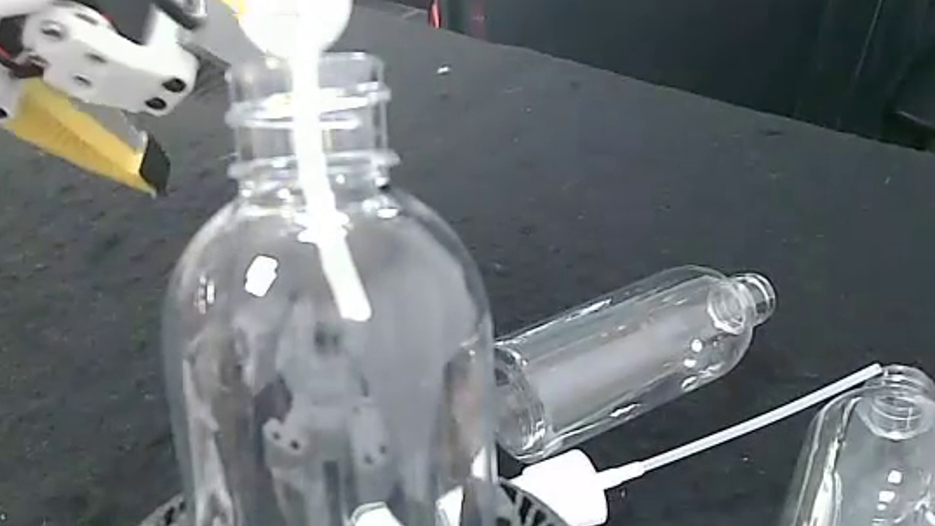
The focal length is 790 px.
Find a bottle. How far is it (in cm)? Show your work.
Pixel: (596, 366)
Edges: (605, 294), (653, 407)
Size in the image = √((653 - 605)² + (407 - 294)²) = 123 px
Real size ≈ 4.1 cm
Depth = focal length × real size / size in the image = 790 × 4.1 / 123 = 26.3 cm
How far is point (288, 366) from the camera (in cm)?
12.3
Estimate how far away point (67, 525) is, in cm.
25.4
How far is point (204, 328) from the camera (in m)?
0.129
